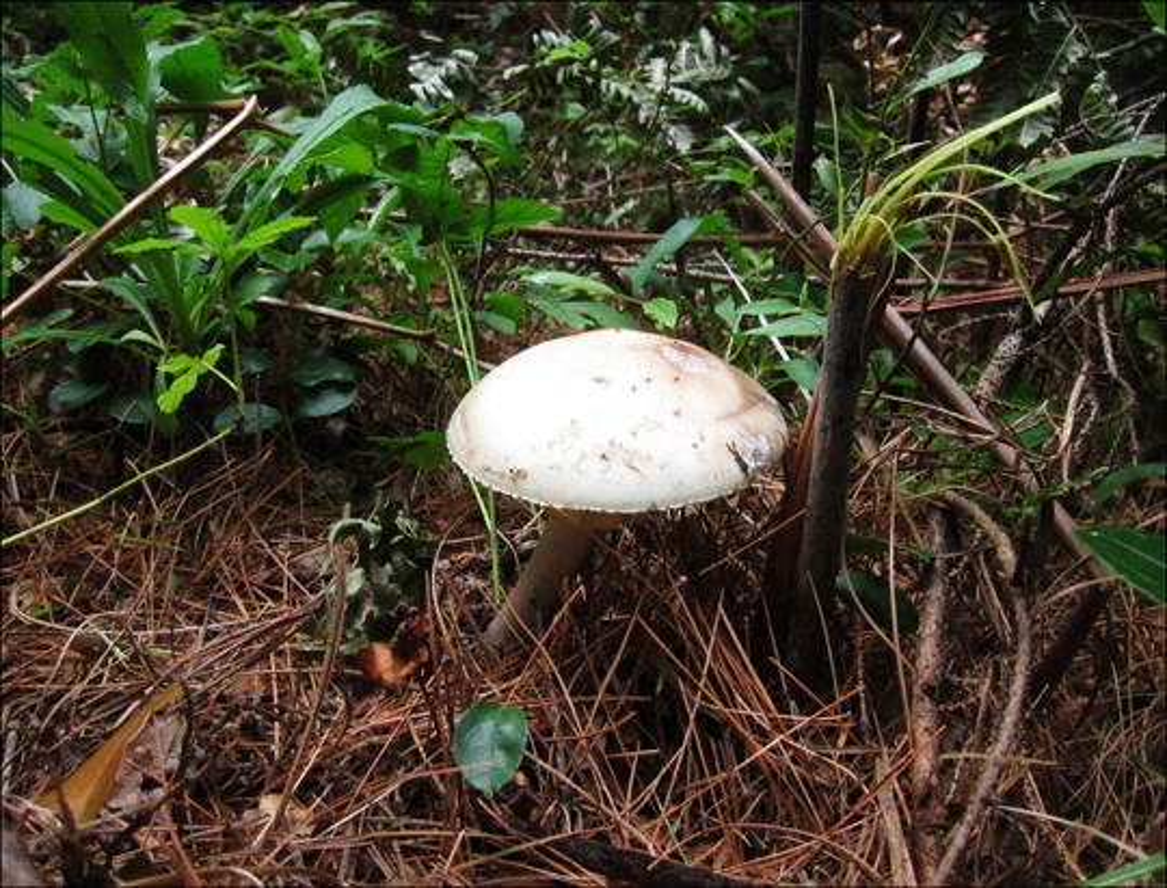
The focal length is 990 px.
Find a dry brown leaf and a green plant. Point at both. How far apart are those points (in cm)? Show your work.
Dry brown leaf: pixel (102, 765), depth ≈ 25.4 cm
Green plant: pixel (381, 573), depth ≈ 35.7 cm
Difference in the image plane ≈ 6.2 cm
Depth difference = 35.7 - 25.4 = 10.3 cm
Distance = √(difference in the image plane² + depth difference²) = √(6.2² + 10.3²) = 12.0 cm
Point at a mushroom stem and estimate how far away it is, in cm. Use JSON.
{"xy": [547, 575], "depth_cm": 36.2}
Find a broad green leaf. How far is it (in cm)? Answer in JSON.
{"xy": [310, 145], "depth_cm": 35.8}
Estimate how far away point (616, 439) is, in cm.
30.2
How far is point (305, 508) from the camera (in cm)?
44.6
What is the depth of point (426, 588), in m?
0.360
